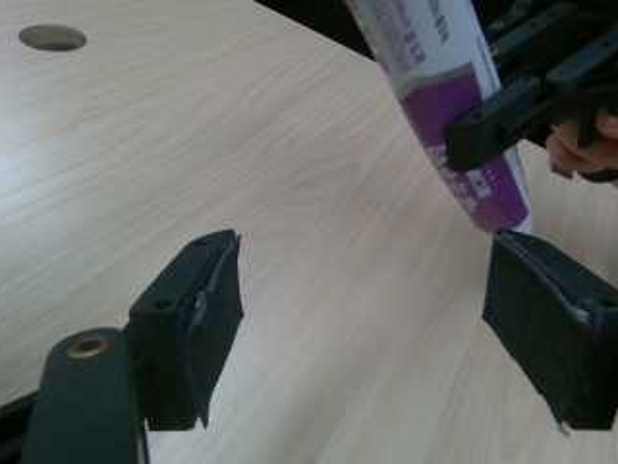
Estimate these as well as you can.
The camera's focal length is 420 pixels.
is pixel <82, 265> behind pixel <400, 258> depth-wise
True or false?
False.
Pixel <439, 292> or pixel <325, 144>, which one's closer?
Pixel <439, 292>.
Checking: how far is pixel <325, 144> from pixel <400, 258>? A rough figure will do. Write numbers in words.
Thirteen centimetres.
What distance separates pixel <165, 227> from the camera? A rough figure will do. Write numbers in words.
Twenty-five centimetres.
From where the camera stands, is pixel <416, 281> or pixel <296, 126> closer?
Pixel <416, 281>.
Straight-line distance, pixel <416, 281> to pixel <296, 126>? A rough figure will do. Write numbers in words.
Seventeen centimetres.
